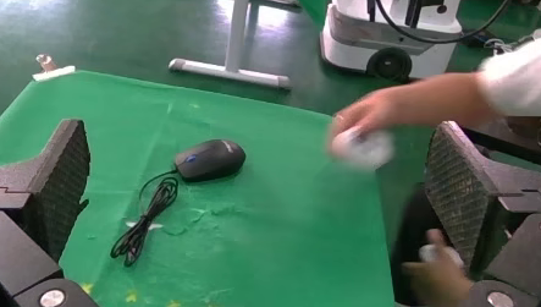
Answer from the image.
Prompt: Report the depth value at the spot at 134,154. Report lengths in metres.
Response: 0.78 metres

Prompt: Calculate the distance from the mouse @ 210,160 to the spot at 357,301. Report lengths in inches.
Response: 11 inches

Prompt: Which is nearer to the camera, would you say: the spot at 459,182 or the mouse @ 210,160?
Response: The spot at 459,182

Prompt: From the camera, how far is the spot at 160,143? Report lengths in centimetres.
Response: 81 centimetres

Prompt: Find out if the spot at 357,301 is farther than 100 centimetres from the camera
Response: Nope

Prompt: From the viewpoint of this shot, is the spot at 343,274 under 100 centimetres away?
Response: Yep

